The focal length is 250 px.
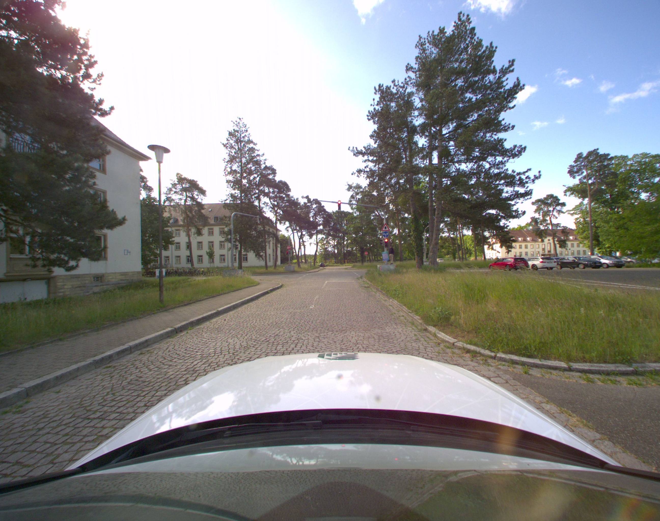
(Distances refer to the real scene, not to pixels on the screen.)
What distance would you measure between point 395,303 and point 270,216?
36404 millimetres

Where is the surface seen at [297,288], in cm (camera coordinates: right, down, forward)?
(-227, 178, 1523)

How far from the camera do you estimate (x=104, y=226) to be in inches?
396

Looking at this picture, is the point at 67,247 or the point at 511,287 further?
the point at 67,247

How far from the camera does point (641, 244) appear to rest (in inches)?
868

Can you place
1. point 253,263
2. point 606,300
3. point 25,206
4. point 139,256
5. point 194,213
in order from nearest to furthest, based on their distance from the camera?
point 606,300 → point 25,206 → point 139,256 → point 194,213 → point 253,263

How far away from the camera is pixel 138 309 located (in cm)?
743

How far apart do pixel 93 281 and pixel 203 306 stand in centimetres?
1735

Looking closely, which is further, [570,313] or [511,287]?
[511,287]

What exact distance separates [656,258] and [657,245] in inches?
89.6

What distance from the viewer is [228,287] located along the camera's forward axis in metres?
13.7

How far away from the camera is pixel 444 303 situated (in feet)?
21.1

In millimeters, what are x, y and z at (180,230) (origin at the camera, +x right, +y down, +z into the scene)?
(-39949, -7265, 63991)

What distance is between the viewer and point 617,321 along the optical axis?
450cm

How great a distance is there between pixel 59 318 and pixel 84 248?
280 inches

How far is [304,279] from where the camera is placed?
22.7 meters

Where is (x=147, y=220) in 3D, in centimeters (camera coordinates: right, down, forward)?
(-2599, -532, 3436)

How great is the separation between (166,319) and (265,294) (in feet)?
21.1

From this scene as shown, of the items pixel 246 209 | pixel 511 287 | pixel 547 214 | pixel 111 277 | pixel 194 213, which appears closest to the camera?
pixel 511 287

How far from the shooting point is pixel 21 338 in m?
4.75

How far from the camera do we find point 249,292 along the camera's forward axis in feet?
41.8

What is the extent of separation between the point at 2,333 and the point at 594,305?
11.9 m
